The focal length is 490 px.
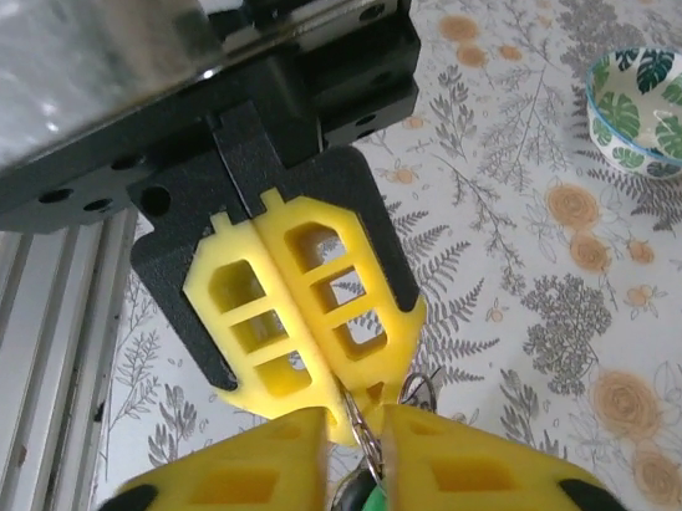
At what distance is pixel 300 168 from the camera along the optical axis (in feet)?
0.317

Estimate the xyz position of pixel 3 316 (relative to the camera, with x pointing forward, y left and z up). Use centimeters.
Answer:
(30.4, 21.0, -3.8)

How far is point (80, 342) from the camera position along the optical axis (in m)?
0.304

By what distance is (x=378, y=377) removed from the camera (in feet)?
0.364

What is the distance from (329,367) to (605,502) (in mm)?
62

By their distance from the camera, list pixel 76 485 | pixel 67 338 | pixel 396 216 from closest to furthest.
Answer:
pixel 76 485 < pixel 67 338 < pixel 396 216

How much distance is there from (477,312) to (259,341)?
235 millimetres

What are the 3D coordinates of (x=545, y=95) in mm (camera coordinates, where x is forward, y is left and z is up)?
(422, -182, 142)

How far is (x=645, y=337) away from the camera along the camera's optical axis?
1.032 ft

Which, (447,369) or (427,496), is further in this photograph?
(447,369)

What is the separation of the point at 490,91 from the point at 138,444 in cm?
37.9

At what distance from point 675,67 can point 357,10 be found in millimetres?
395

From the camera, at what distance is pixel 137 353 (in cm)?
29.7

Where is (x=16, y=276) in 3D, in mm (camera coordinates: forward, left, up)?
(318, 211, -14)

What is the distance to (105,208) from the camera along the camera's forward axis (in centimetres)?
11.6

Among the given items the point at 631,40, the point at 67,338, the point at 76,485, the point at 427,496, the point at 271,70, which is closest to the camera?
the point at 427,496

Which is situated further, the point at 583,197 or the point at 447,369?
the point at 583,197

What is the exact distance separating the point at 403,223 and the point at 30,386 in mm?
256

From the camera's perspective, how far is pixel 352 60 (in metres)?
0.117

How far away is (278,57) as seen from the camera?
3.75 inches

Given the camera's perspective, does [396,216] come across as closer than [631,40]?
Yes

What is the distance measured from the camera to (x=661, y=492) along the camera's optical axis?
0.269 metres

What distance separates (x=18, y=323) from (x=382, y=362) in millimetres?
285
